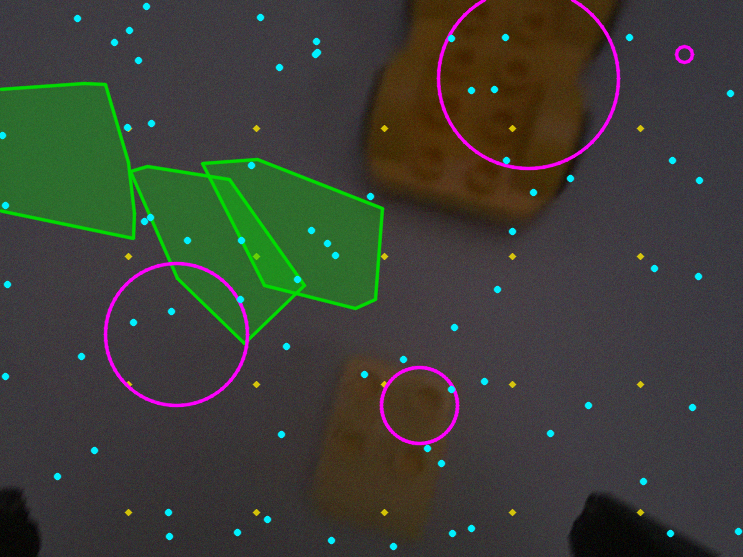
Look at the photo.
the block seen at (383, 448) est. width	1.3 in.
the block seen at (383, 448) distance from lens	5.9 in.
